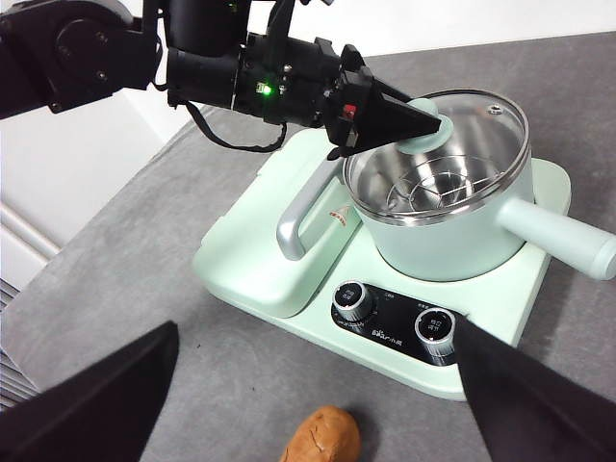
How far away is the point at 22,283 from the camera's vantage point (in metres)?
1.39

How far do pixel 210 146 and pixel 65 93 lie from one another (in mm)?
604

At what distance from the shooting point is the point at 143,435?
0.339 feet

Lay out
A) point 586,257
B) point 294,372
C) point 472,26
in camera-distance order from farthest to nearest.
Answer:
1. point 472,26
2. point 294,372
3. point 586,257

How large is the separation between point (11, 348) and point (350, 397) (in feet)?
1.96

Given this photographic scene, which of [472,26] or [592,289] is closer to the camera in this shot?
[592,289]

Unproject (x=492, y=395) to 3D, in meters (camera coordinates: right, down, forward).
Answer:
(0.040, 0.038, 0.099)

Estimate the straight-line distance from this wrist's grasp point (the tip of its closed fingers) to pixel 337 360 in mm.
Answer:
337

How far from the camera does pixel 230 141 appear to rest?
86.1cm

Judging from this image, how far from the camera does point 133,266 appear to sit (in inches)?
27.92

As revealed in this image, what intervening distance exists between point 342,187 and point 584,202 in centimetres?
24.7

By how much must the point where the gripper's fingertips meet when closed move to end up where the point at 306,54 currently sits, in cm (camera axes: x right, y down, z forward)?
(-0.7, -15.1, 17.9)

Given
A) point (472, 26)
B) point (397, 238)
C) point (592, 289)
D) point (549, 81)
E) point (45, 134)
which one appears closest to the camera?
point (397, 238)

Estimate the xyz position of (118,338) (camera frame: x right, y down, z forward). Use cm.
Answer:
(-27.4, 15.1, 60.7)

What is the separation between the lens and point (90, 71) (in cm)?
27.9

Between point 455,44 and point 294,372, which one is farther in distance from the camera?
point 455,44

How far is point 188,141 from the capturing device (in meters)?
0.94

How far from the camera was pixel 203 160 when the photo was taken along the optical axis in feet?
2.79

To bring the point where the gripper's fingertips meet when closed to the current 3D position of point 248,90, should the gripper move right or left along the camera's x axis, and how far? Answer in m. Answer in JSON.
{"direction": "left", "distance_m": 0.048}

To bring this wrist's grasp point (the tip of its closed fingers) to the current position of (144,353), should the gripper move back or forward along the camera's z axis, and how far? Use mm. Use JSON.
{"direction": "back", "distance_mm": 22}

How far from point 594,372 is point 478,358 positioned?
0.31 metres

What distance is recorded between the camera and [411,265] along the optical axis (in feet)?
1.26

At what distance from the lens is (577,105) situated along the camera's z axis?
0.54 m

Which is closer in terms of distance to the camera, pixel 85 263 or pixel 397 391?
pixel 397 391

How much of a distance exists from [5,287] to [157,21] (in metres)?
1.41

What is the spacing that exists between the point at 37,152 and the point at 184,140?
695 millimetres

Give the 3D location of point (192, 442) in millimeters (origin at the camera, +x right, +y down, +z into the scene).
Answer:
(-127, 220, 451)
